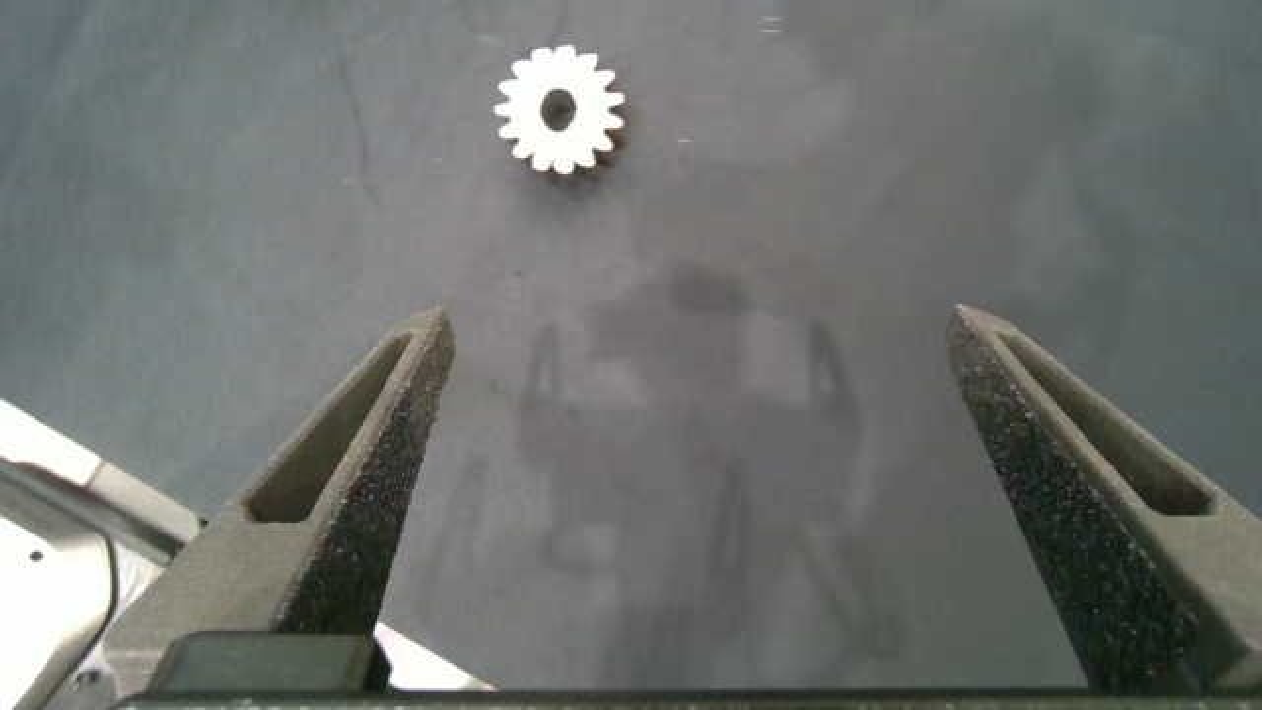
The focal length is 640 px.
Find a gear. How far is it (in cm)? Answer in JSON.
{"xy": [559, 107], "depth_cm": 22.6}
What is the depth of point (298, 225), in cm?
25.4
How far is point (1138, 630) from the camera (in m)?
0.07
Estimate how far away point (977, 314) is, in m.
0.12
